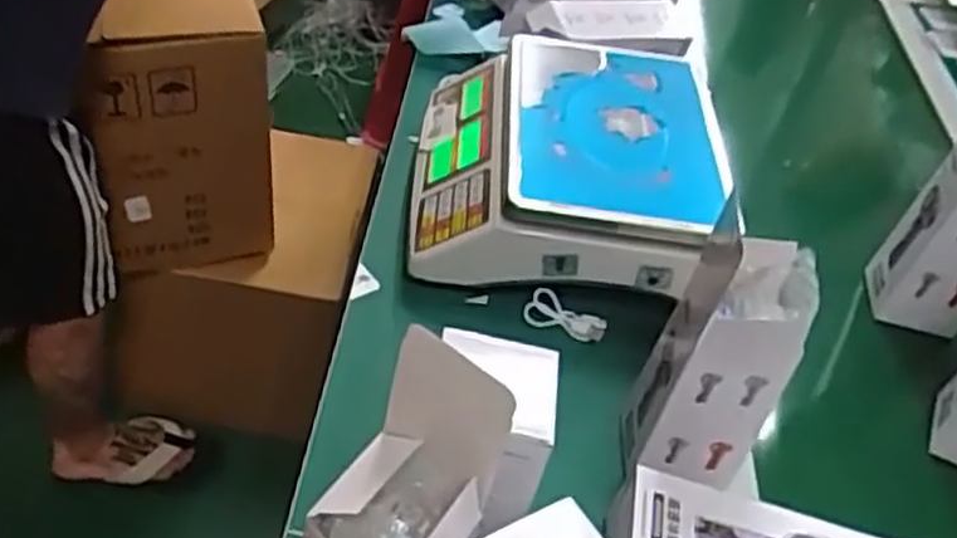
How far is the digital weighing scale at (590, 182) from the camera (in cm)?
87.0
